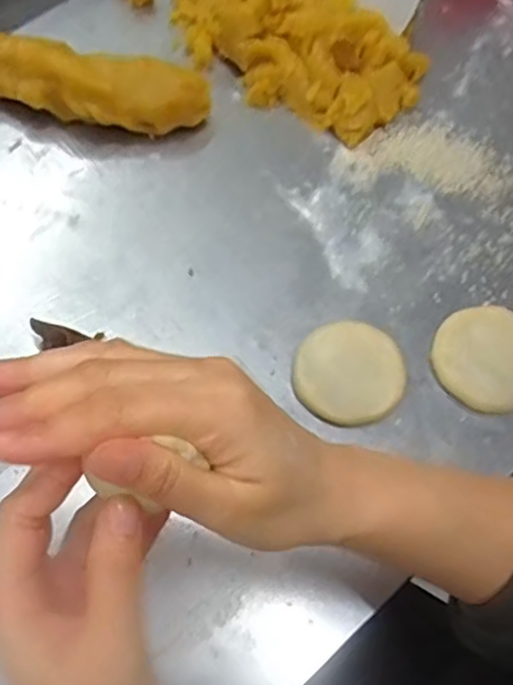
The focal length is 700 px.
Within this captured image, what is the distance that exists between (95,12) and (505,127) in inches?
11.77

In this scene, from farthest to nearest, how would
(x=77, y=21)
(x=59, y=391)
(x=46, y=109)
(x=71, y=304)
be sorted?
(x=77, y=21), (x=46, y=109), (x=71, y=304), (x=59, y=391)

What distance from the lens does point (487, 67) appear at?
1.887ft

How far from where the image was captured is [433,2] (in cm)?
58.8

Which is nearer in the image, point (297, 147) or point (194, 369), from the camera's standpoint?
point (194, 369)

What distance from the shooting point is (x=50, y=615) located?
9.00 inches

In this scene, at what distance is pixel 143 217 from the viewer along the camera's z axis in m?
0.48

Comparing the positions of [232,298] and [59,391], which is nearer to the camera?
[59,391]

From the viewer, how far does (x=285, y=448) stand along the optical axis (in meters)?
0.25

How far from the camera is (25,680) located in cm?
21.4

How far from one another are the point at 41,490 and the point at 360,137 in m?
0.37

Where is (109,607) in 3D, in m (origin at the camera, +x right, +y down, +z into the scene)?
(-0.050, 0.091, 0.224)

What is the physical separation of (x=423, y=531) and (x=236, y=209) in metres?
0.27

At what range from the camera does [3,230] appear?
1.491 ft

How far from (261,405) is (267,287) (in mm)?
227

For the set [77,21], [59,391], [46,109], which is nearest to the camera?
[59,391]

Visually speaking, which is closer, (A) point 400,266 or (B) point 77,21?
(A) point 400,266

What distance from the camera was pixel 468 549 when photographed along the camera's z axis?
28.6 cm

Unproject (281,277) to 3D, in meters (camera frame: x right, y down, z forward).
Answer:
(0.014, -0.038, 0.473)

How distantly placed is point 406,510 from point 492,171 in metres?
0.32

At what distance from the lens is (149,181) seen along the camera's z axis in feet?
1.61

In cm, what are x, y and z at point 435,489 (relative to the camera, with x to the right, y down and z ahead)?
(7.5, 6.4, 30.3)

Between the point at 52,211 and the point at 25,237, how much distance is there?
2.6 cm
